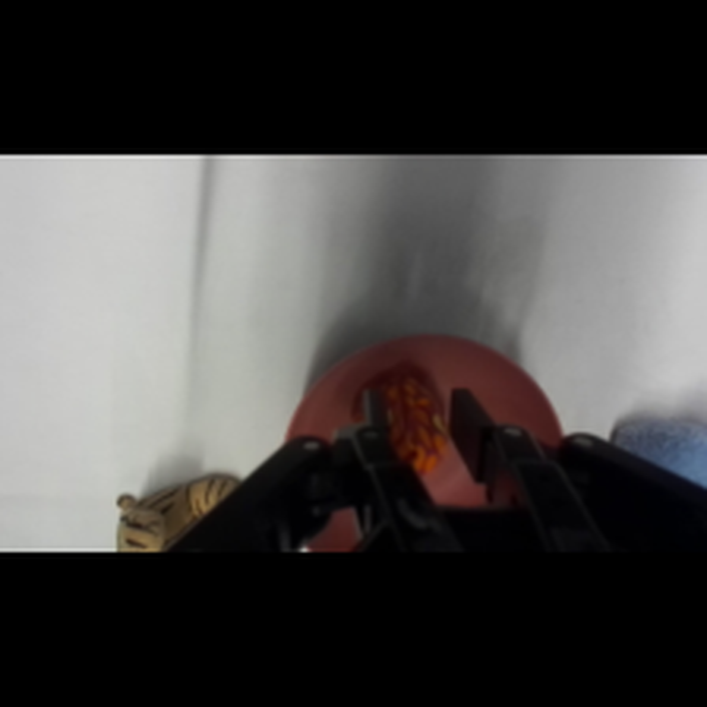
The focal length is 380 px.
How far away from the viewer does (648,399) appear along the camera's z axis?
284 millimetres

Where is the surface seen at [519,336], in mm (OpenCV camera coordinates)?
(121, -16, 280)

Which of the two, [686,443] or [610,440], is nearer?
[686,443]

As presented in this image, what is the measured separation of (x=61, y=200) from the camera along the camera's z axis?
10.82 inches

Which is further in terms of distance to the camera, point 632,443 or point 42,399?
point 42,399

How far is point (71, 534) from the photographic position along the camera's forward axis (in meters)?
0.313

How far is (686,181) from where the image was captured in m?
0.263

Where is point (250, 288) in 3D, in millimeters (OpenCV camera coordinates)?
(-76, -51, 280)

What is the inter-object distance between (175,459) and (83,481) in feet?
0.257

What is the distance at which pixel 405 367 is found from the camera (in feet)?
0.823

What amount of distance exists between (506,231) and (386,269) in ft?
0.290

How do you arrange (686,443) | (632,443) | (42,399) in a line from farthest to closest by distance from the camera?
(42,399)
(632,443)
(686,443)

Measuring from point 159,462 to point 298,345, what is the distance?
0.146m

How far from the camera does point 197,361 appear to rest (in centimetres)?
28.9

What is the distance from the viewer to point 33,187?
0.274m

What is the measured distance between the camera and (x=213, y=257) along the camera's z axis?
27.7cm

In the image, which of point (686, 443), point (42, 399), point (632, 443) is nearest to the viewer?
point (686, 443)

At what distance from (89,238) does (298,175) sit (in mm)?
159

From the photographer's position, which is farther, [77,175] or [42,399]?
[42,399]

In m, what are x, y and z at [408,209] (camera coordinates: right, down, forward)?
(0.038, -0.105, 0.270)

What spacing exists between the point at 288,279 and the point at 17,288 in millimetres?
204

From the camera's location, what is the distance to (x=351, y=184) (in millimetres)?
268

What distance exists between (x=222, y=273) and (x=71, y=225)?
11.5cm
